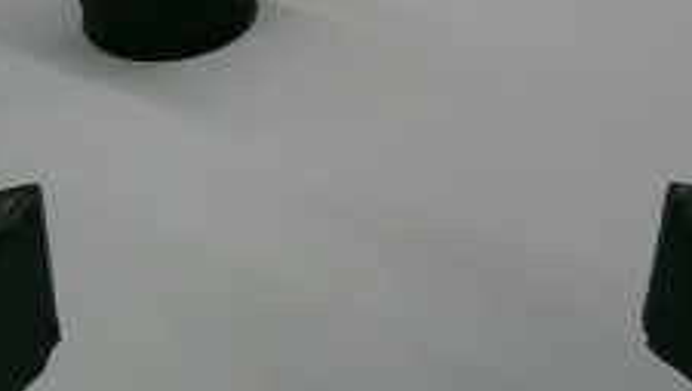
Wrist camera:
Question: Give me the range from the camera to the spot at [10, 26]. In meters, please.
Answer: The distance between the lens and the spot at [10, 26] is 0.303 meters.

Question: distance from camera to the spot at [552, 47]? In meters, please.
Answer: From the viewpoint of this photo, the spot at [552, 47] is 0.297 meters away.

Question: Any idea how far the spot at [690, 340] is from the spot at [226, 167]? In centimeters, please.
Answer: The 3D distance between the spot at [690, 340] and the spot at [226, 167] comes to 17.5 centimeters.

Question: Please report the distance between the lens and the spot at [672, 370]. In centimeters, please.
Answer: Relative to the camera, the spot at [672, 370] sits at a depth of 18.7 centimeters.

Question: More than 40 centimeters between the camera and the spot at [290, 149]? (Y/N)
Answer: N

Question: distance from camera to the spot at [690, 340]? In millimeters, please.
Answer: The range from the camera to the spot at [690, 340] is 91 millimeters.

